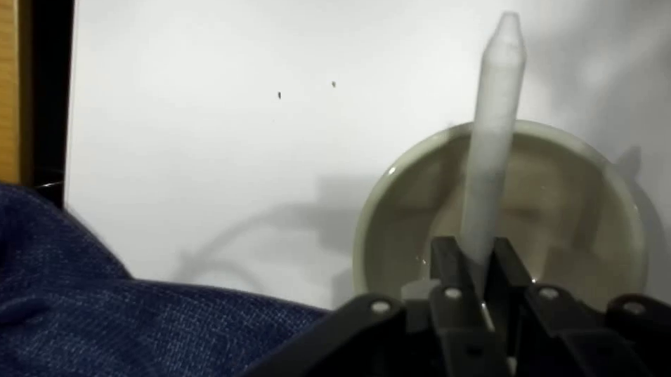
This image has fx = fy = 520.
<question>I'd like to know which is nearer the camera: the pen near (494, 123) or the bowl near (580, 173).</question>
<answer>That's the pen.</answer>
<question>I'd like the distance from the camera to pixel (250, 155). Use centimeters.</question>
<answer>About 29.9 centimeters.</answer>
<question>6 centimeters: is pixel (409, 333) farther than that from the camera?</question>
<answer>Yes.</answer>
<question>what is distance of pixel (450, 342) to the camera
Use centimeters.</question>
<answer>It's about 9.7 centimeters away.</answer>
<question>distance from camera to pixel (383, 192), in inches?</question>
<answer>I'd estimate 9.1 inches.</answer>
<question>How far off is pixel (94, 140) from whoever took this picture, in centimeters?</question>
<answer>It's roughly 31.5 centimeters from the lens.</answer>
